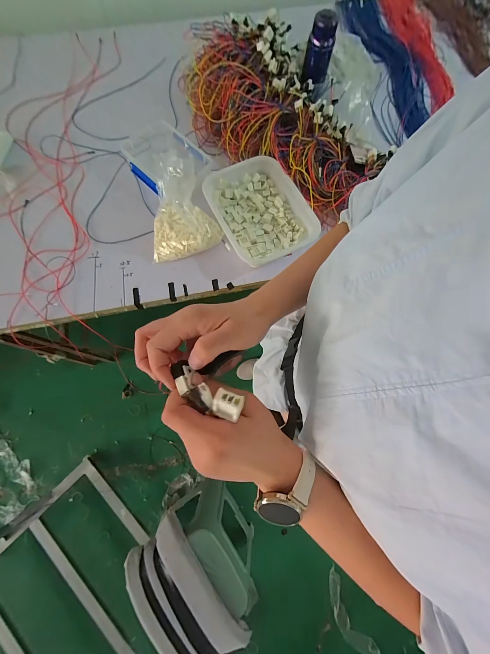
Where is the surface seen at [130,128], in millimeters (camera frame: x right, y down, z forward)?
(-368, -635, 815)

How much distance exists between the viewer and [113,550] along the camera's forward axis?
3.551 feet

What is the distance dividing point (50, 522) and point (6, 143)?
1.437 meters

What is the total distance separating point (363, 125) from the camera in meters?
0.785

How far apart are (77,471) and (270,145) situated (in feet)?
4.969

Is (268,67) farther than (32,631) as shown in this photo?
No

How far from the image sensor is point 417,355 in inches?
7.28

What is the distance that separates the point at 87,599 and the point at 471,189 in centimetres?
165.7

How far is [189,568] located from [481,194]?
1.075 meters

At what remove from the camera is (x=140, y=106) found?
2.638 feet

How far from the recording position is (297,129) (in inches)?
29.70

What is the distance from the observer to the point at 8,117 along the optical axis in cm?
78.0

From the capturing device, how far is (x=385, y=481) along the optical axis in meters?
0.185

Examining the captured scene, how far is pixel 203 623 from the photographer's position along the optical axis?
0.746 meters

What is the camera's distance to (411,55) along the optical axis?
3.010 ft

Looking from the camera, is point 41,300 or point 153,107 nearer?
point 41,300

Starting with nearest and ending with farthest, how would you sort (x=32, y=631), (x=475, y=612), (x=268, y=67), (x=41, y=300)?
(x=475, y=612)
(x=41, y=300)
(x=268, y=67)
(x=32, y=631)

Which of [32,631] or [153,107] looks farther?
[32,631]

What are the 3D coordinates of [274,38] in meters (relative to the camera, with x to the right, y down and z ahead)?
(0.087, -0.859, 0.756)

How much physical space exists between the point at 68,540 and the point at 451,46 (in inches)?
96.34

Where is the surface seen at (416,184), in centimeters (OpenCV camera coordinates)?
(13.5, -11.2, 20.0)

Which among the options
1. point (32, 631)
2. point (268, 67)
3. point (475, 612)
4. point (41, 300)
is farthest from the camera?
point (32, 631)

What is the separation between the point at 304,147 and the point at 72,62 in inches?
36.65
